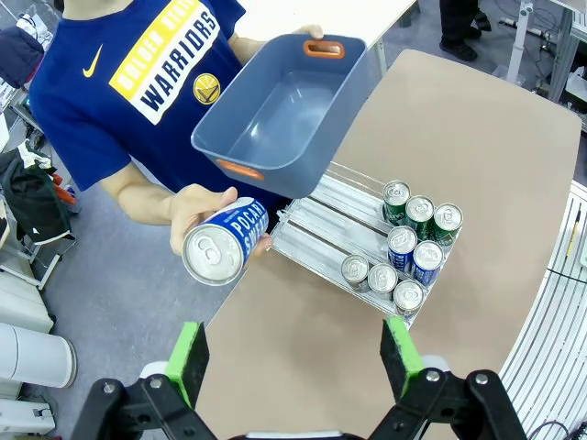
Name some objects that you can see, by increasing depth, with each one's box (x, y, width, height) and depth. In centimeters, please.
1. blue can: [414, 240, 30, 47]; 51.9 cm
2. silver can: [393, 280, 31, 36]; 52.0 cm
3. green can: [433, 204, 30, 44]; 53.2 cm
4. blue can: [388, 226, 29, 48]; 54.3 cm
5. silver can: [368, 263, 30, 37]; 54.4 cm
6. green can: [405, 195, 29, 46]; 55.5 cm
7. silver can: [341, 255, 28, 38]; 56.8 cm
8. green can: [382, 180, 28, 46]; 58.1 cm
9. metal rack tray: [272, 162, 125, 153]; 74.3 cm
10. white cylindrical container: [0, 324, 77, 64]; 155.8 cm
11. black shoe: [439, 41, 39, 21]; 184.3 cm
12. black shoe: [464, 27, 18, 12]; 193.5 cm
13. black shoe: [474, 11, 18, 20]; 195.8 cm

